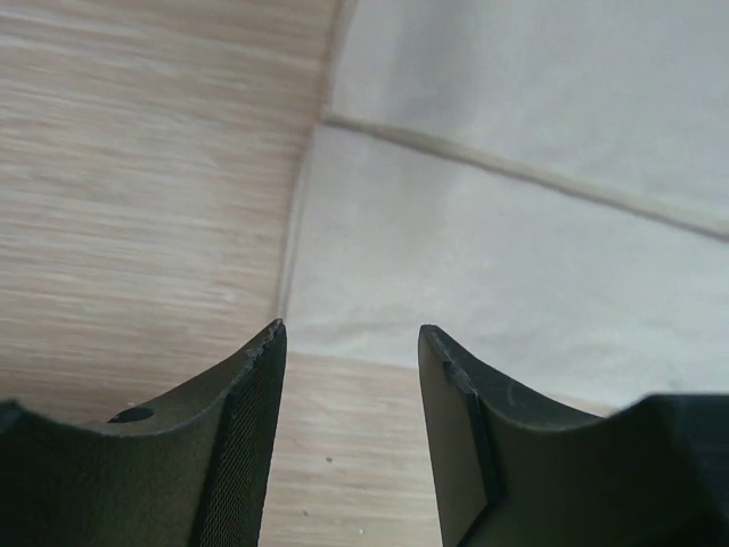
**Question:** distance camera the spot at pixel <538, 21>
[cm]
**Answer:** 17.5 centimeters.

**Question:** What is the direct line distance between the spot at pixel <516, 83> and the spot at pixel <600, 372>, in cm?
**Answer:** 16.9 centimeters.

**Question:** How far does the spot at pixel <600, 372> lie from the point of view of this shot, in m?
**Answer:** 0.256 meters.

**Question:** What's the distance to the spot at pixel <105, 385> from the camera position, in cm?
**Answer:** 25.0 centimeters.

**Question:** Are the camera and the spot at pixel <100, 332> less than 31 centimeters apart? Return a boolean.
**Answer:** True

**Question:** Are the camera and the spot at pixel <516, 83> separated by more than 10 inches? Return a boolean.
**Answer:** False

